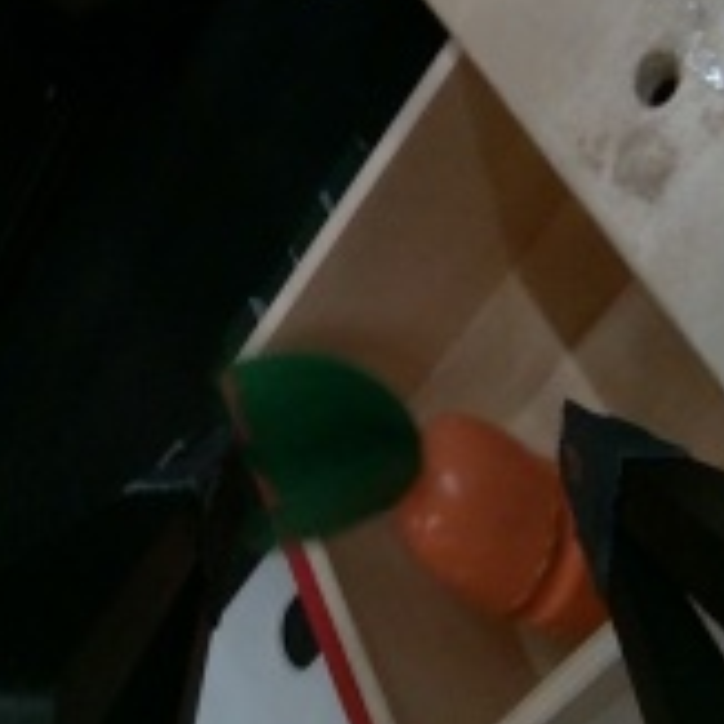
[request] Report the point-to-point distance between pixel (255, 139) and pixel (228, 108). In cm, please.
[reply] 3.7cm.
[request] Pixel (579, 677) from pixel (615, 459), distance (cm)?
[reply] 5.8cm.
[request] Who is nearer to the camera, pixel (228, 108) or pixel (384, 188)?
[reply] Pixel (384, 188).
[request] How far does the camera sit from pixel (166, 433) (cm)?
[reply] 44.2cm.
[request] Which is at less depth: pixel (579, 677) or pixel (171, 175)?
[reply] Pixel (579, 677).
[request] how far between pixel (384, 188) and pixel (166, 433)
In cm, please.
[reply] 25.9cm.
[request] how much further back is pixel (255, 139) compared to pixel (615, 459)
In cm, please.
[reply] 31.8cm.
